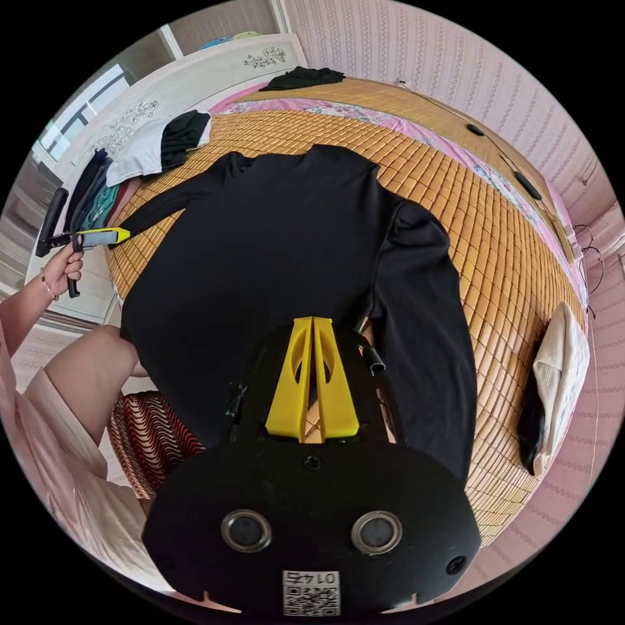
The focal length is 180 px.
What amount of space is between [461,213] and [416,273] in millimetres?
200

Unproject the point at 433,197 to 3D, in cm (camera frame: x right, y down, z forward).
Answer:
(22.8, -23.1, 25.7)

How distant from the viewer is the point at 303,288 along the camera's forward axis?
0.240 m

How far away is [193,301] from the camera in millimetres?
254

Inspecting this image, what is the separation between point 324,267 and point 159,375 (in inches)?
12.82

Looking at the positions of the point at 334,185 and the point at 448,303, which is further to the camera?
the point at 334,185

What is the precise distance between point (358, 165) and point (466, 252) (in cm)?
25.6

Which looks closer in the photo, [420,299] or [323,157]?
[420,299]

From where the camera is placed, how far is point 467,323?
0.209m

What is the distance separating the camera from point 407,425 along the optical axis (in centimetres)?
19.0

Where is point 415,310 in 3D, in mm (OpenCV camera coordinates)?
(133, -10, 216)

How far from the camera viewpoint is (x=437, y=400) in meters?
0.191

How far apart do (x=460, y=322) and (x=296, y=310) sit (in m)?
0.232

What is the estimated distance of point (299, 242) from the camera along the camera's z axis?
25.6 centimetres

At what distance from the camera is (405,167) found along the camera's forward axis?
277 mm

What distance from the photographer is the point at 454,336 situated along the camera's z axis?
0.203 metres

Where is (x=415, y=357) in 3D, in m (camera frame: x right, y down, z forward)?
(0.128, 0.049, 0.204)

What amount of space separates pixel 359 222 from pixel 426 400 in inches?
10.54

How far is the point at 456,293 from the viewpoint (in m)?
0.216

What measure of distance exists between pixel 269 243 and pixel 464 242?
33.3 centimetres
